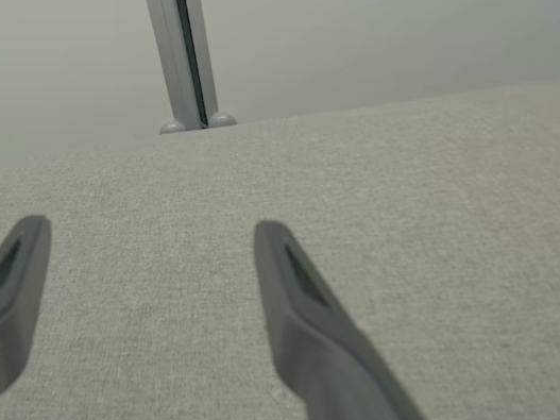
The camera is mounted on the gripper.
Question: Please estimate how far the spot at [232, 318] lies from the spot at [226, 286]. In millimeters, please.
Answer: 20 mm

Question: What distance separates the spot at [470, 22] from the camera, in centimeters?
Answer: 65.5 cm

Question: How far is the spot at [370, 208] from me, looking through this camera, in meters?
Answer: 0.294 m

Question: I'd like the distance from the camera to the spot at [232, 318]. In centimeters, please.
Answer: 23.4 cm

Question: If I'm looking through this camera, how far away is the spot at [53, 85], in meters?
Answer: 0.657 m

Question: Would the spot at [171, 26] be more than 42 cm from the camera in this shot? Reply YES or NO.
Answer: YES

